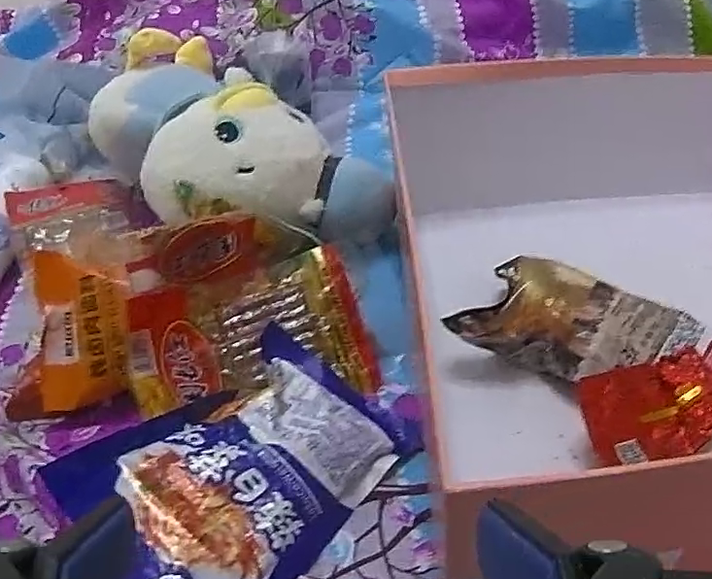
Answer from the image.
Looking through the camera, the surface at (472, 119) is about 49.8 cm away.
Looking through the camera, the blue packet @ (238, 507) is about 31.7 cm away.
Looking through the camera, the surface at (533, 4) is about 69.4 cm away.
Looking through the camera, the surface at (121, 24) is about 68.4 cm away.
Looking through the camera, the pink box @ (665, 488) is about 21.8 cm away.
